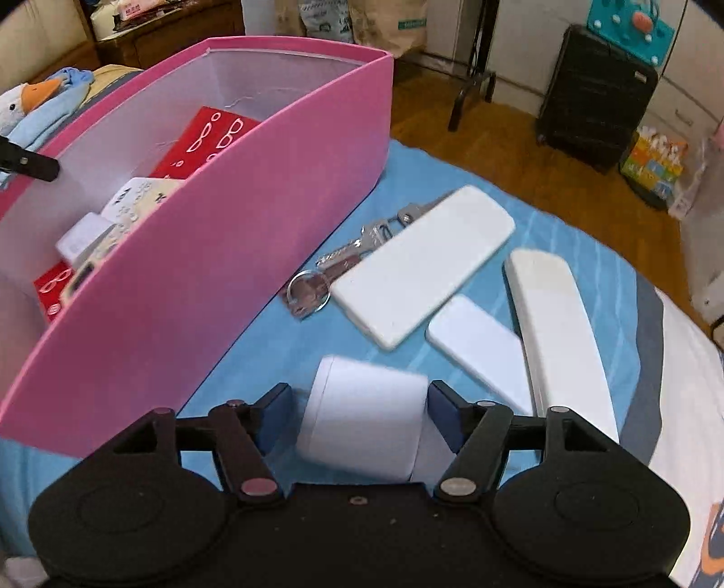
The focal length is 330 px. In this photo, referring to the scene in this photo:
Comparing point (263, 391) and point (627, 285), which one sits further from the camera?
point (627, 285)

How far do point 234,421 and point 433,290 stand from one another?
0.477 feet

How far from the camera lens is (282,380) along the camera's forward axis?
0.185 meters

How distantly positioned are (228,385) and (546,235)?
265 millimetres

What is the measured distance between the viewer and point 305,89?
223mm

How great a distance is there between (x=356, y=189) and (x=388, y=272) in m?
0.074

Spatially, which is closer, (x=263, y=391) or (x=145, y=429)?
(x=145, y=429)

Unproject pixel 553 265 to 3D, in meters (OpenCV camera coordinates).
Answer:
(0.138, -0.035, 0.207)

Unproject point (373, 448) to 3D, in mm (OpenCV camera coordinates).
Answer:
(6, 53, 127)

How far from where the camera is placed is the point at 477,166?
37.22 inches

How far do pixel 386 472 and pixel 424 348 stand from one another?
0.085 metres

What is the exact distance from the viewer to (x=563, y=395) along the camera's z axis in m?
0.159

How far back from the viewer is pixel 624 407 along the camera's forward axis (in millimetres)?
165

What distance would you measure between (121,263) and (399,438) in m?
0.125

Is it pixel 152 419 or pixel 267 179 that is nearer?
pixel 152 419

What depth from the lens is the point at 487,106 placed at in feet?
3.775

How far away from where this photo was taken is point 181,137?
0.904 feet

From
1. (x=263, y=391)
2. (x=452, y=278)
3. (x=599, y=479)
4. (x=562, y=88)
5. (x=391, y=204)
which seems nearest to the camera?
(x=599, y=479)

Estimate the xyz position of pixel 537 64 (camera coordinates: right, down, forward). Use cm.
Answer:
(72.0, -100.2, 92.3)

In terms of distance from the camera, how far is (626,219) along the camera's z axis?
0.884 metres

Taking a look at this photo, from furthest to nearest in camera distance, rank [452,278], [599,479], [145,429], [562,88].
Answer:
[562,88] → [452,278] → [145,429] → [599,479]

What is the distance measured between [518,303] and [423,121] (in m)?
1.114

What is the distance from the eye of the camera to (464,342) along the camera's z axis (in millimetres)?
185
